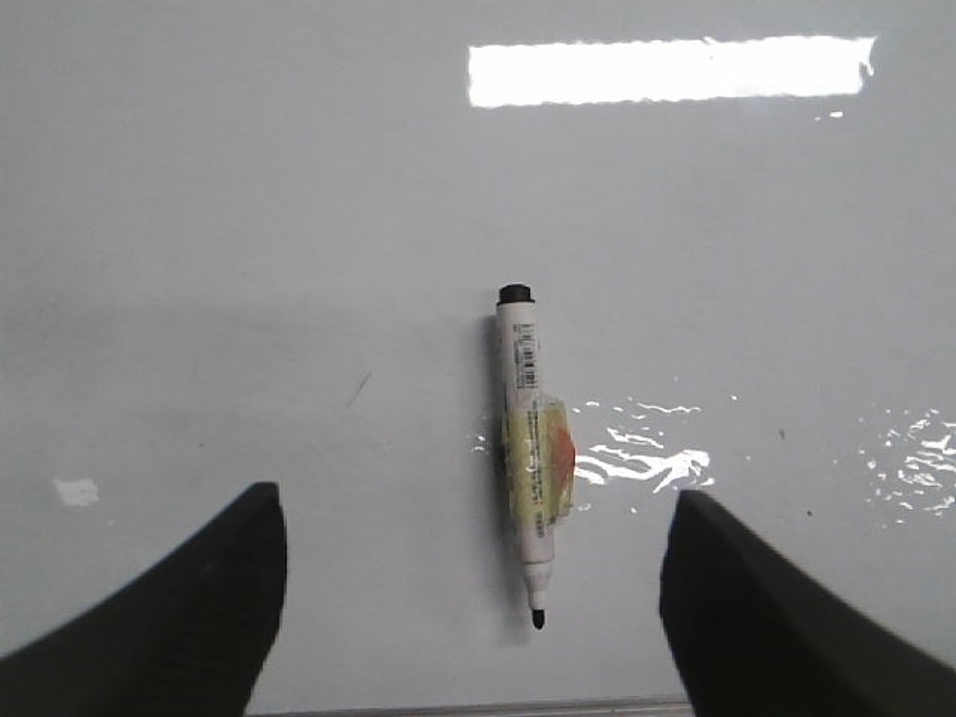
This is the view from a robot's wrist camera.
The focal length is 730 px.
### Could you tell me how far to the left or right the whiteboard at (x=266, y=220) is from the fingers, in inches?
3.4 in left

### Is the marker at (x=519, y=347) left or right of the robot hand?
right

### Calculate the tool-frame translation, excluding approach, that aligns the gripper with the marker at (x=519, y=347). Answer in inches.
0.7 in right / 1.4 in down

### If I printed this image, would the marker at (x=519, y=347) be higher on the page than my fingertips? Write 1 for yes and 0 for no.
1

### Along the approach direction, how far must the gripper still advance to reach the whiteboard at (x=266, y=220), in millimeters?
roughly 210 mm

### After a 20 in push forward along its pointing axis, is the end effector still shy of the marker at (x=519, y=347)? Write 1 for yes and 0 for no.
0

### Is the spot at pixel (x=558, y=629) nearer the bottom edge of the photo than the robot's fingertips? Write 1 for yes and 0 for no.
1

